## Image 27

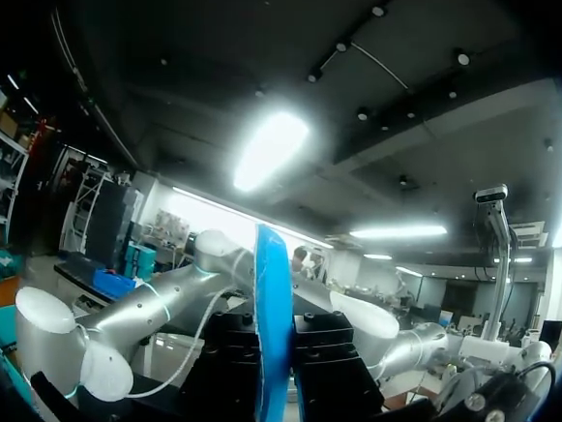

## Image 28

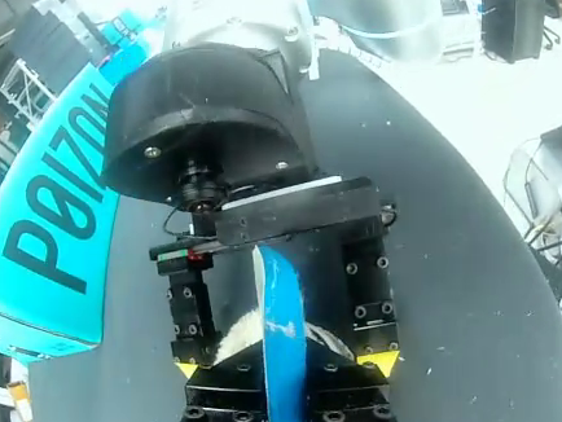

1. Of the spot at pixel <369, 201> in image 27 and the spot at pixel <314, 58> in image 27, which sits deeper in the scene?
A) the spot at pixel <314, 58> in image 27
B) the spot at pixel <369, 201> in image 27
B
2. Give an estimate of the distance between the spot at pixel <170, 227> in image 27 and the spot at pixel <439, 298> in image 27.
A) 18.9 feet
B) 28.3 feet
B
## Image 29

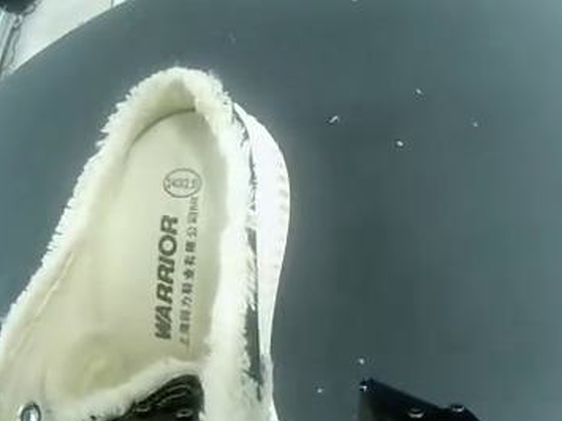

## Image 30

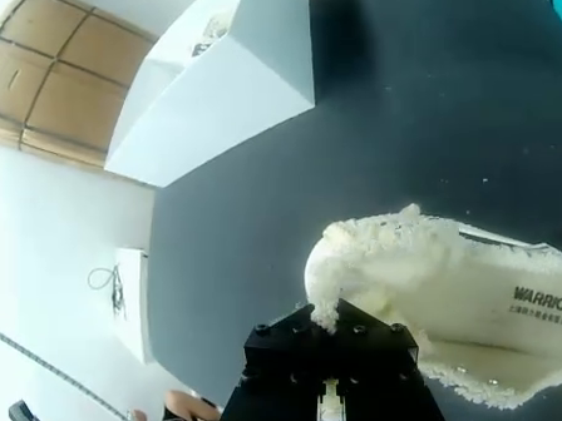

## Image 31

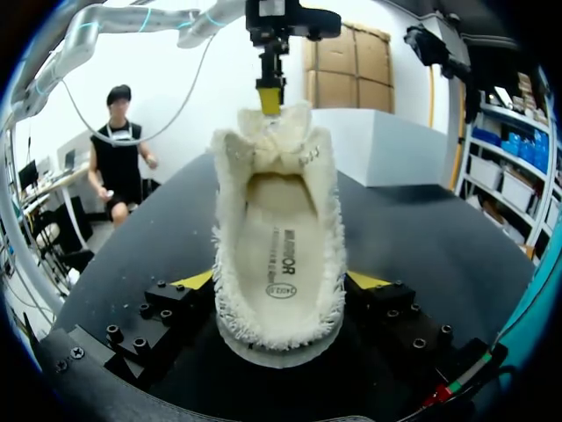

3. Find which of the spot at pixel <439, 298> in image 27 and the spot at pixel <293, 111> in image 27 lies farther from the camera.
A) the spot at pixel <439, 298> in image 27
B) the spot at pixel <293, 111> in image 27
A
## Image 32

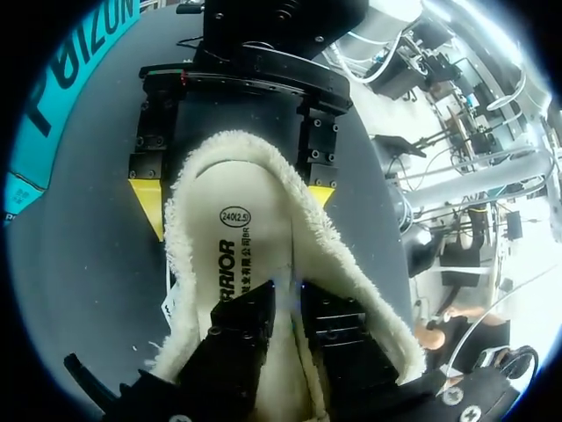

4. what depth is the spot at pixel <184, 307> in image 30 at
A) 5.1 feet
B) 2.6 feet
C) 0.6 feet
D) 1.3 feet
D
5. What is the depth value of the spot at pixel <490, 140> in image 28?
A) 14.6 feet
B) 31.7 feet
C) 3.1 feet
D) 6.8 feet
C
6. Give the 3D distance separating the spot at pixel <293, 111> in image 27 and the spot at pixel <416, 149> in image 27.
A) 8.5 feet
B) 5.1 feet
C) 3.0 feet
B
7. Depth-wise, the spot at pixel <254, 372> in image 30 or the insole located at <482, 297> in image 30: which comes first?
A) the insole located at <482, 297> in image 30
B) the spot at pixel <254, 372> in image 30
B
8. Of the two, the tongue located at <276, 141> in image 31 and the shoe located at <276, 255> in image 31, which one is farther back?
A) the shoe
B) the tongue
B
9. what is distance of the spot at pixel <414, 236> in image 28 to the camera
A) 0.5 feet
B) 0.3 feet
A
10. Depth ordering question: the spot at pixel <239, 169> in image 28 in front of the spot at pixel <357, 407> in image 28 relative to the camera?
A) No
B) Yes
A
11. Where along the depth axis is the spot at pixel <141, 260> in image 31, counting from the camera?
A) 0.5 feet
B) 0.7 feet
A
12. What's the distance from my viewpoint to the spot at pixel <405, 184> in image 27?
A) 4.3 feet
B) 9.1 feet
B
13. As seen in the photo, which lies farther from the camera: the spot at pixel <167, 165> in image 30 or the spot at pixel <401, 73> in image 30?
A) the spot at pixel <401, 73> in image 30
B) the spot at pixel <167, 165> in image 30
B
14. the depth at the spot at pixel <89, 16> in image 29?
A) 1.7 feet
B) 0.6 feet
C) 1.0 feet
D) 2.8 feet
B
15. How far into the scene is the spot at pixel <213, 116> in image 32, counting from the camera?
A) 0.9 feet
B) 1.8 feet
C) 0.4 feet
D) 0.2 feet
C
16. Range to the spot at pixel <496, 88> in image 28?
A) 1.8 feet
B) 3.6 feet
B
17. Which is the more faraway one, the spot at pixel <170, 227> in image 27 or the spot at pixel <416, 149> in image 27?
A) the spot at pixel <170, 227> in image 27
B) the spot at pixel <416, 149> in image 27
A
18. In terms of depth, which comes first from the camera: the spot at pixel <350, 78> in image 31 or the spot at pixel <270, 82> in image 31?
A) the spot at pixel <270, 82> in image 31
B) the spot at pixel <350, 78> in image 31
A
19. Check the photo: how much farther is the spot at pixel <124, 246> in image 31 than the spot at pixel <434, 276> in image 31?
0.1 feet
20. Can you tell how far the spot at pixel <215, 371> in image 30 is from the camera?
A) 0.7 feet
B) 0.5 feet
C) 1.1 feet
C
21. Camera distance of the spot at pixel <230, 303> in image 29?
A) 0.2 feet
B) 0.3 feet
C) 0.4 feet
B
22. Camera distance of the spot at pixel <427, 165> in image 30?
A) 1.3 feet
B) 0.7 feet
B
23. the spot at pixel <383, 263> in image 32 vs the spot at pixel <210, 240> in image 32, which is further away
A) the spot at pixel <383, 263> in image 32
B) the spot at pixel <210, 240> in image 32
A
